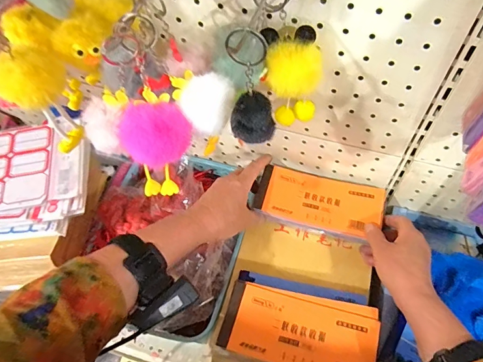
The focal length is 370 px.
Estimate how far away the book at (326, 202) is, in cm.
51.7
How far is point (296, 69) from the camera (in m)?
0.34
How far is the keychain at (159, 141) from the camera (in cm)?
32.3
